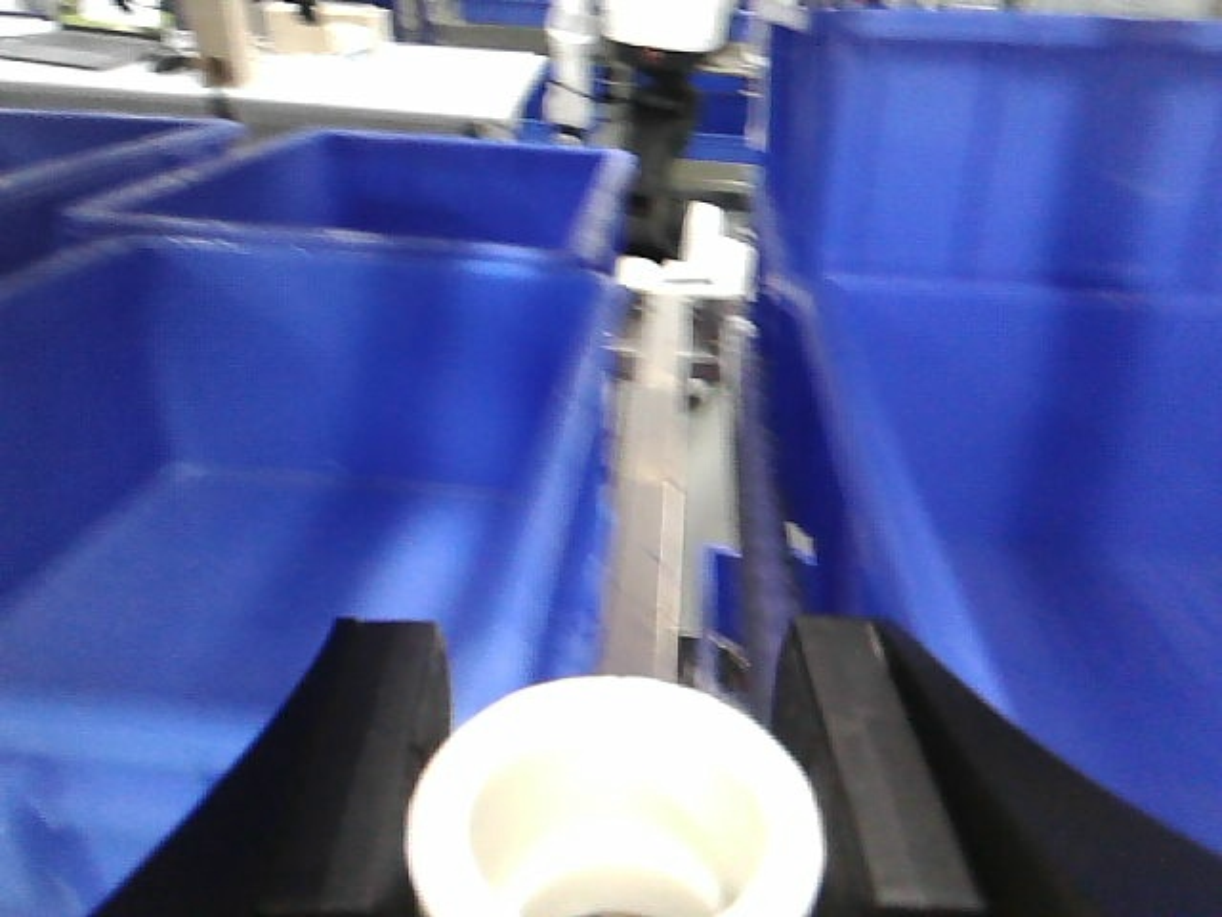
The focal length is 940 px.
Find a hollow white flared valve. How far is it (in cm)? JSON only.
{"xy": [615, 814], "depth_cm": 9.3}
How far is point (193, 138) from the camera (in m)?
0.913
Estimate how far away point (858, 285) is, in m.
0.577
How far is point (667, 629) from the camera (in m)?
0.560
